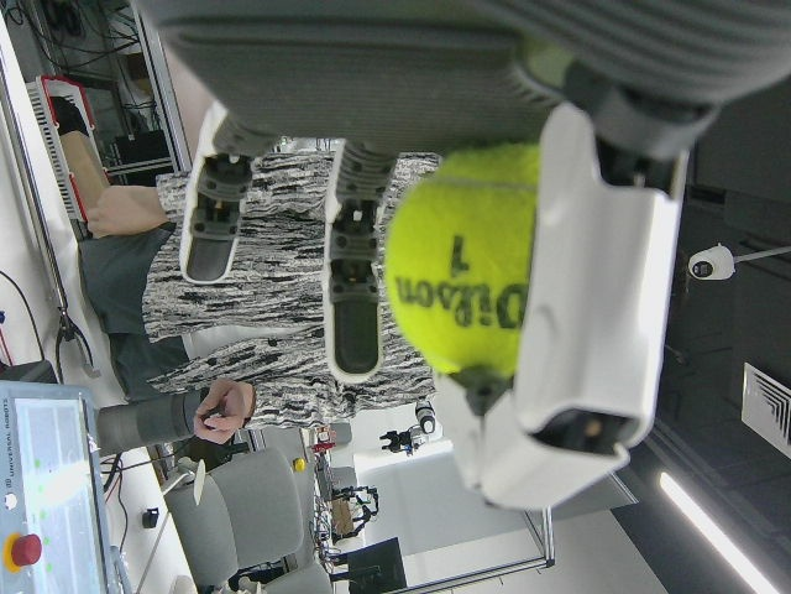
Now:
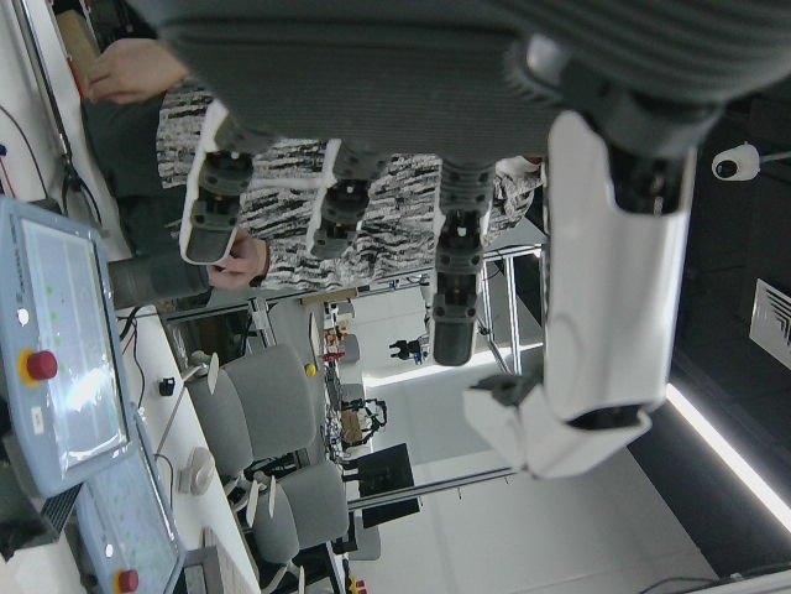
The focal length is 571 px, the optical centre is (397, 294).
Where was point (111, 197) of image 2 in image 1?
[103, 334]
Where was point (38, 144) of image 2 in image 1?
[36, 299]
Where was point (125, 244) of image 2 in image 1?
[115, 380]
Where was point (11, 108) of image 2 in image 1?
[11, 269]
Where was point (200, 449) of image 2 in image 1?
[182, 578]
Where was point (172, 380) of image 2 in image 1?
[156, 510]
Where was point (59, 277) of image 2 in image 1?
[48, 447]
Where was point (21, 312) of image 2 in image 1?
[9, 497]
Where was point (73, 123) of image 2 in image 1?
[69, 271]
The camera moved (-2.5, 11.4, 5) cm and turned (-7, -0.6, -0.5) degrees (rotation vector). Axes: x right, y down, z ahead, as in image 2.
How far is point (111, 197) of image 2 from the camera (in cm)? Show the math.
Same point in image 1: (103, 334)
Lens distortion: small
Without the rotation = (103, 334) rotated by (7, 0.6, 0.5) degrees = (111, 262)
Disparity in y = 262 - 197 = 65 px
Pixels from centre = 262 - 294 = -32 px
Depth = (focal length * move down - pixels from centre * move ahead) / disparity = (571 * 11.4 - (-32) * 5) / 65 = (6509.4 - (-160)) / 65 = 6669.4 / 65 = 102.6 cm
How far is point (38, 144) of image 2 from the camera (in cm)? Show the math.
Same point in image 1: (36, 299)
Lens distortion: small
Without the rotation = (36, 299) rotated by (7, 0.6, 0.5) degrees = (42, 226)
Disparity in y = 226 - 144 = 82 px
Pixels from centre = 226 - 294 = -68 px
Depth = (focal length * move down - pixels from centre * move ahead) / disparity = (571 * 11.4 - (-68) * 5) / 82 = (6509.4 - (-340)) / 82 = 6849.4 / 82 = 83.5 cm
